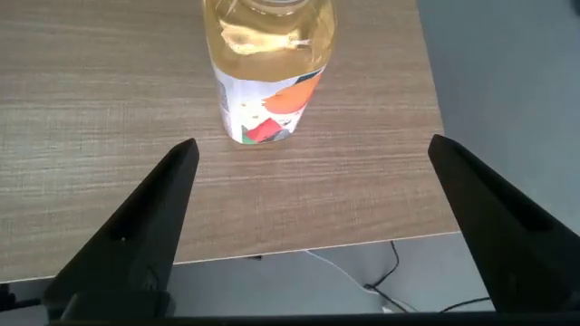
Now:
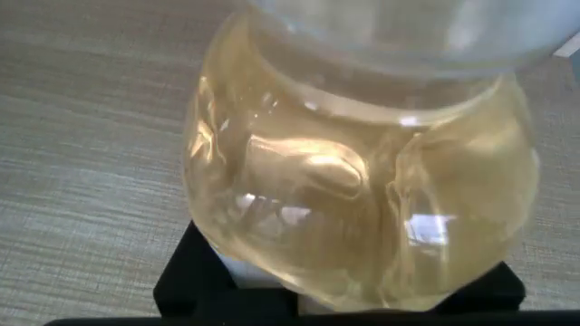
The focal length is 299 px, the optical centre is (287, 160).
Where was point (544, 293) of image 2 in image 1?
[372, 103]
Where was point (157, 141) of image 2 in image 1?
[90, 45]
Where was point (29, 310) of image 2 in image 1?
[38, 167]
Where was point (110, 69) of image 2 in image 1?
out of view
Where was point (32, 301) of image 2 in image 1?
[37, 162]
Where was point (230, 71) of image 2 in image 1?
out of view
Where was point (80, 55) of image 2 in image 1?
out of view
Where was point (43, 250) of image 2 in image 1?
[31, 131]
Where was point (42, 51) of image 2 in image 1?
out of view
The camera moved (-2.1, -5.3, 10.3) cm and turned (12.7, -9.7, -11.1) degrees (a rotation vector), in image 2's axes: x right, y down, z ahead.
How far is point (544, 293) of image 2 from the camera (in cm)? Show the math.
Match in image 1: (372, 103)
Lens distortion: small
Corrected for the turn = (372, 103) rotated by (-12.7, 9.7, 11.1) degrees = (432, 192)
Parallax in x = 432 - 544 = -112 px
Pixels from centre = 432 - 287 = 145 px
Depth = (focal length * move right - pixels from centre * move ahead) / parallax = (299 * (-2.1) - 145 * 10.3) / (-112) = (-627.9 - 1493.5) / (-112) = -2121.4 / (-112) = 18.9 cm
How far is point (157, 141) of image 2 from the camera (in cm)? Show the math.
Match in image 1: (90, 45)
Lens distortion: small
Corrected for the turn = (90, 45) rotated by (-12.7, 9.7, 11.1) degrees = (181, 96)
Parallax in y = 96 - 141 = -45 px
Pixels from centre = 96 - 160 = -64 px
Depth = (focal length * move down - pixels from centre * move ahead) / parallax = (299 * (-5.3) - (-64) * 10.3) / (-45) = (-1584.7 - (-659.2)) / (-45) = -925.5 / (-45) = 20.6 cm
